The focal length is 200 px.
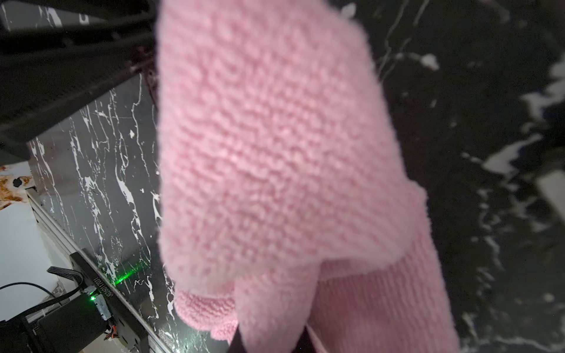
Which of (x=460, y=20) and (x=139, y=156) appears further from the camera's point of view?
(x=139, y=156)

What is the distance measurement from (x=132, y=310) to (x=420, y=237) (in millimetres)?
351

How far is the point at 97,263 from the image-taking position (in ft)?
0.951

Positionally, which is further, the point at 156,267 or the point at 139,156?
the point at 156,267

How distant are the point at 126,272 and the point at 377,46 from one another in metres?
0.307

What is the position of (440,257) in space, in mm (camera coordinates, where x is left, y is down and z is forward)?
(-58, 26, 69)

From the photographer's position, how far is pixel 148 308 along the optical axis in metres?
0.232

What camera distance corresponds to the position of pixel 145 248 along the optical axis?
18.9cm

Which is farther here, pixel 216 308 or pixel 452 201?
pixel 216 308

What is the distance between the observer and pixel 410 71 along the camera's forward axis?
0.197 feet

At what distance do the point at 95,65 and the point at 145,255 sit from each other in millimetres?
179

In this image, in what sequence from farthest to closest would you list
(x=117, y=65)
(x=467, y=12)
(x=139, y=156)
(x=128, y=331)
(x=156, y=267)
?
(x=128, y=331) > (x=156, y=267) > (x=139, y=156) > (x=117, y=65) > (x=467, y=12)

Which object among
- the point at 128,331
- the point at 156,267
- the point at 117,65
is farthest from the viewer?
the point at 128,331

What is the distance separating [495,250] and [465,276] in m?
0.012

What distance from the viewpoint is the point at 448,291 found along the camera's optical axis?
70mm

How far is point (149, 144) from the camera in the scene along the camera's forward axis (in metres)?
0.139

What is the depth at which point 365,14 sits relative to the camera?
62mm

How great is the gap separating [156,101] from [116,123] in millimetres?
57

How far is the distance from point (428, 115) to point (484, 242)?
41mm

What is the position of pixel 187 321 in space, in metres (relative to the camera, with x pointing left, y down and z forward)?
(0.039, 0.059, 0.087)

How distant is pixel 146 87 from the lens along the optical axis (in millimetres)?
124

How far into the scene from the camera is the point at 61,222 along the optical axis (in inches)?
13.14

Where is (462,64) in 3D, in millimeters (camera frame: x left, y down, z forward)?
(-51, -29, 54)
